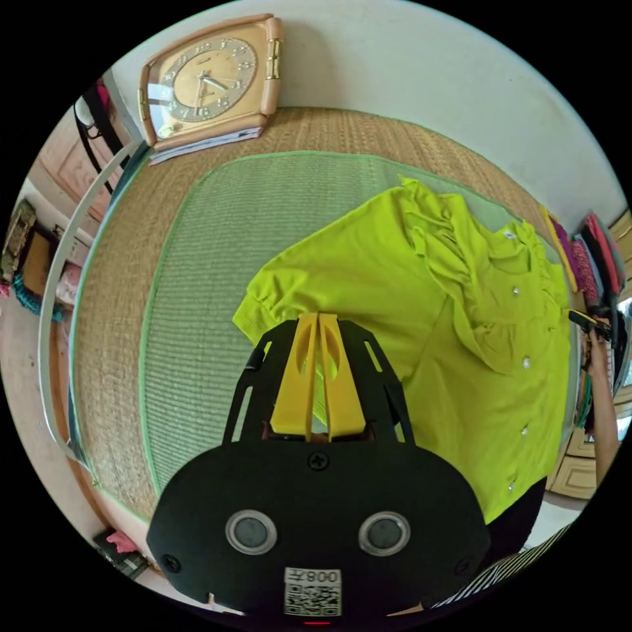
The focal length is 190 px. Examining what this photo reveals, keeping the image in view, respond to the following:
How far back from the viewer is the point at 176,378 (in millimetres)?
171

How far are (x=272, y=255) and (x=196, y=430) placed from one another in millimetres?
214

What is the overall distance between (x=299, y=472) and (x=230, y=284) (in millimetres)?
191

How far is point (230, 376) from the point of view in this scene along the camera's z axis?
170mm

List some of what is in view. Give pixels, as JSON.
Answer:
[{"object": "woven straw mat", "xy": [112, 263]}, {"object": "clock", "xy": [207, 76]}, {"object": "green mat", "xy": [210, 263]}, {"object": "green t-shirt", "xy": [408, 316]}]

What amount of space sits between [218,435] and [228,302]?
0.471 ft

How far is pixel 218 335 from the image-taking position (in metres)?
0.18

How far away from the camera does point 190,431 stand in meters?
0.16

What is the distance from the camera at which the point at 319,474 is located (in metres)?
0.04

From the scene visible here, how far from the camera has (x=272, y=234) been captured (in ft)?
0.66

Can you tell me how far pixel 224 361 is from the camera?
0.567 ft

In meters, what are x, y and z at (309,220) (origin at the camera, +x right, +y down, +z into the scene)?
(-0.011, -0.121, 0.201)

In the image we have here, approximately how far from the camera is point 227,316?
18.1cm

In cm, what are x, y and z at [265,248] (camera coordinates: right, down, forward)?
(-6.0, -8.4, 19.5)
